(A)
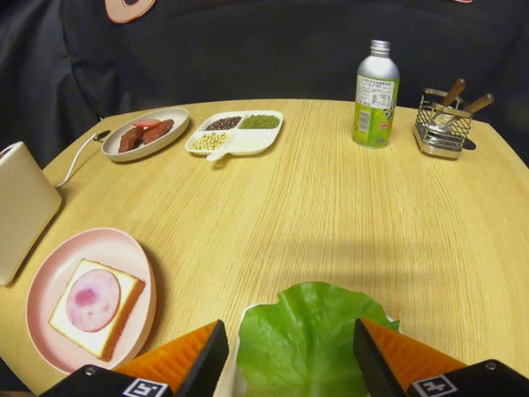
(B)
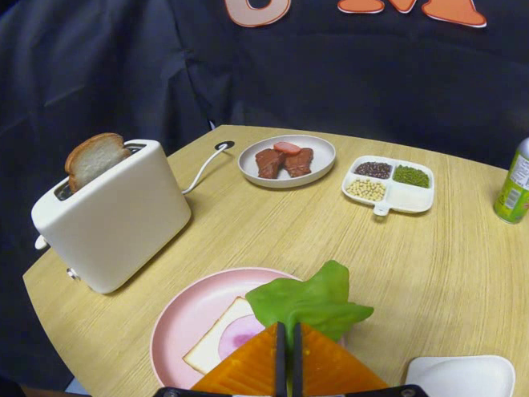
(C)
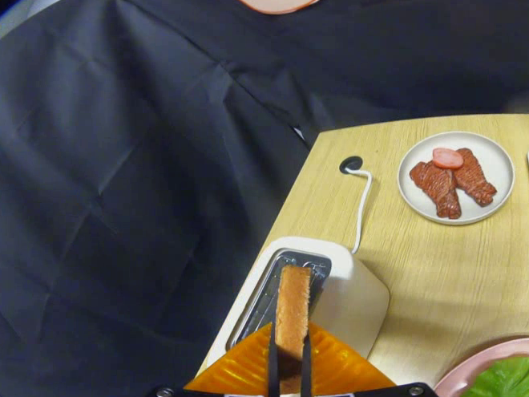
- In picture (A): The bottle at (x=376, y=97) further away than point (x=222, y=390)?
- yes
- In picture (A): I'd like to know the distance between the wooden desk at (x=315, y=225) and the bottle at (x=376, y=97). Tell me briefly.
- Approximately 225 millimetres.
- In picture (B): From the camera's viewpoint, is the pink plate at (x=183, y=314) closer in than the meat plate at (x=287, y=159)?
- yes
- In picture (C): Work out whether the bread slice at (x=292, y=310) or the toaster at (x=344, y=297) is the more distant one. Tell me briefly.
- The toaster is deeper.
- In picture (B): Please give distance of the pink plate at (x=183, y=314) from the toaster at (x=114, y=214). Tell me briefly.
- Just about 169 millimetres.
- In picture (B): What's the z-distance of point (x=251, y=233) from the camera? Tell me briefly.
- Somewhere near 399 millimetres.
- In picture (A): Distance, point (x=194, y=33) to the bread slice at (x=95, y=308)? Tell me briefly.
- Roughly 763 millimetres in a straight line.
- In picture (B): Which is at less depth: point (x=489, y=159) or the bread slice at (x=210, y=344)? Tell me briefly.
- It's the bread slice at (x=210, y=344).
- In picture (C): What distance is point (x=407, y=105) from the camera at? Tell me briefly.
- I'd say 609 millimetres.
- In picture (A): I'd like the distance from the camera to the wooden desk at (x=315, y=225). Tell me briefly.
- Roughly 281 millimetres.
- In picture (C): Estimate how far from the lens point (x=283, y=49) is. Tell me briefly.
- Approximately 685 millimetres.
